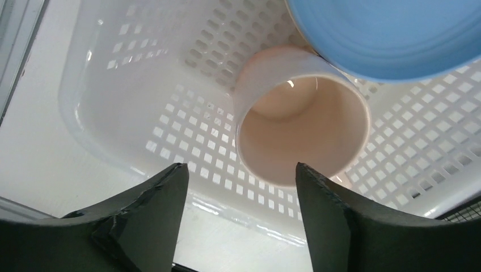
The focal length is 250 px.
How far are the pincers' tips from the smooth pink cup near (300, 133)?
Answer: 97 mm
Does the perforated translucent tray near (142, 85) appear on the left or right relative to the tool tip?
Answer: left
With 110 mm more along my pointing direction, would I still be short of the perforated translucent tray near (142, 85)? Answer yes or no.
Answer: no
I'd like the distance from the camera to the glossy blue plate near (391, 34).
Answer: 201 mm
Could you tell me how far to the left or right the glossy blue plate near (391, 34) is from the fingers?
Answer: right by 123 mm
